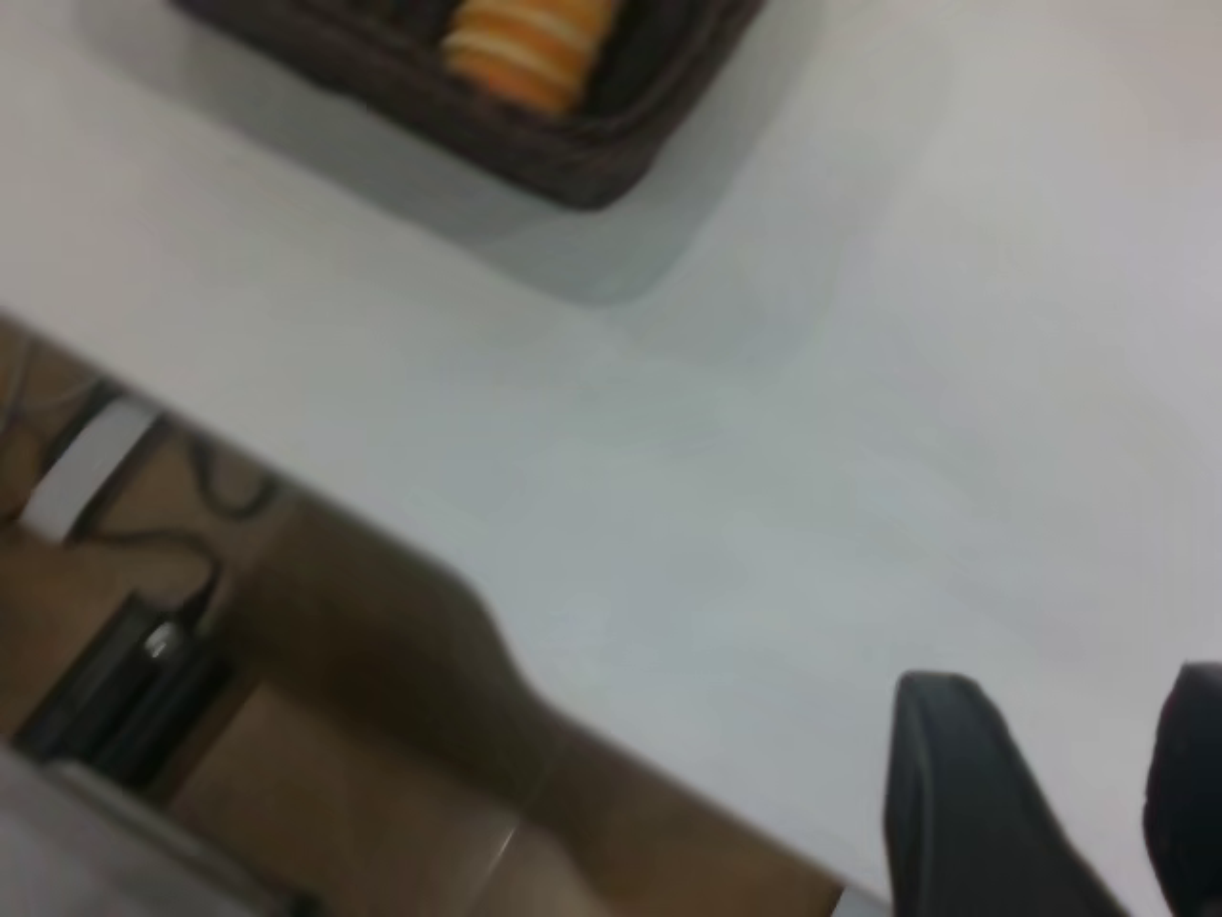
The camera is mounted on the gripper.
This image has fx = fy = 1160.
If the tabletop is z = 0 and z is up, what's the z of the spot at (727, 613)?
About 0.000 metres

